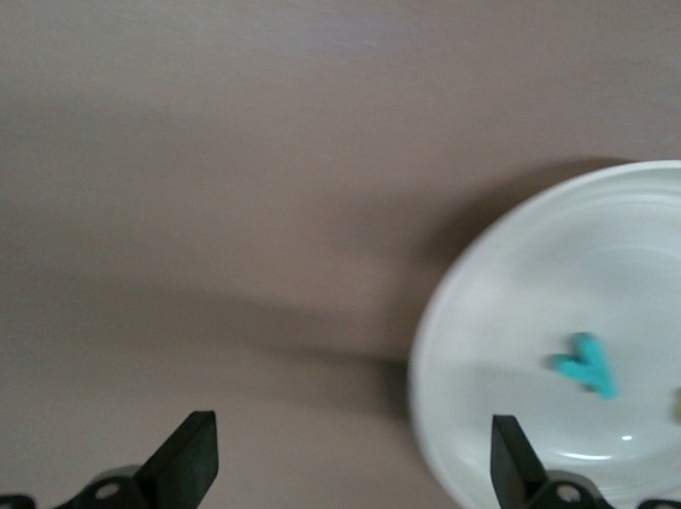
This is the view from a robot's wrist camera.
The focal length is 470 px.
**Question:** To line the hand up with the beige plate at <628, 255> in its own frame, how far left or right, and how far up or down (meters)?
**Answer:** 0.120 meters right and 0.054 meters up

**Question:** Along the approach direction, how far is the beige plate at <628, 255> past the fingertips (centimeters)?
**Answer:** 5.2 centimeters

